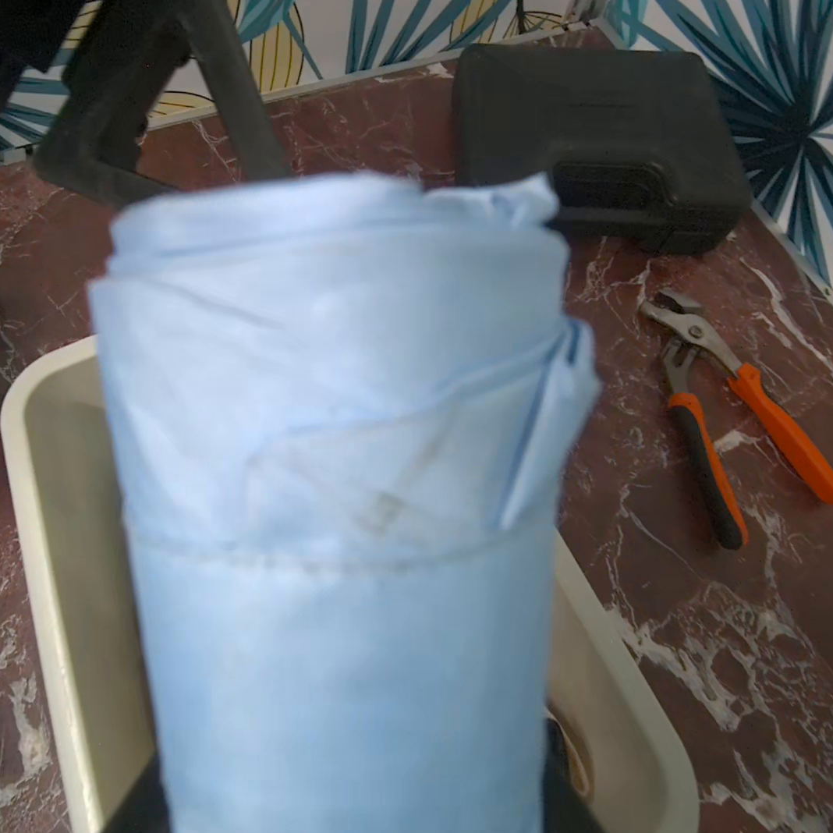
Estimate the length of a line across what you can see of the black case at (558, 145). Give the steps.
Physical span ≈ 23.7 cm
Opposite edges: (456, 140), (738, 156)
Apparent span = sqrt((738 - 456)^2 + (156 - 140)^2) = 282 px
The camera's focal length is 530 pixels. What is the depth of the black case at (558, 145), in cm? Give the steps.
Distance = focal length * physical span / apparent span = 530 * 23.7 / 282 = 44.5 cm
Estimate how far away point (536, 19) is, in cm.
68.0
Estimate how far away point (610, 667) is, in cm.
21.2
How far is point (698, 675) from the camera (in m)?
0.340
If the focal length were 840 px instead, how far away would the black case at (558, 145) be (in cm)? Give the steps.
Distance = focal length * physical span / apparent span = 840 * 23.7 / 282 = 70.6 cm
